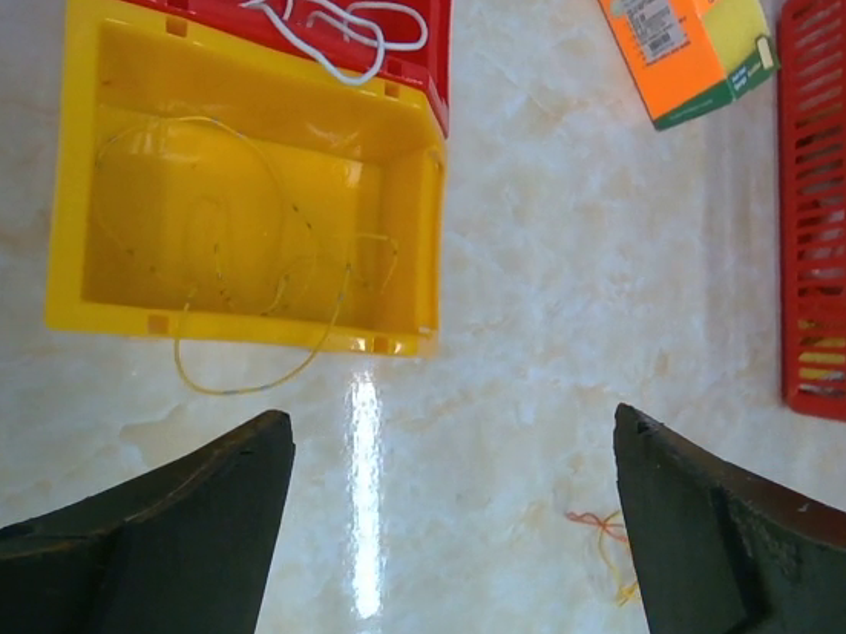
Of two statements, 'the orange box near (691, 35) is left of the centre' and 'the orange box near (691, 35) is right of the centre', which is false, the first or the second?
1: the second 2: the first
2
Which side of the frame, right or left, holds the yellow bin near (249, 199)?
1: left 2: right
1
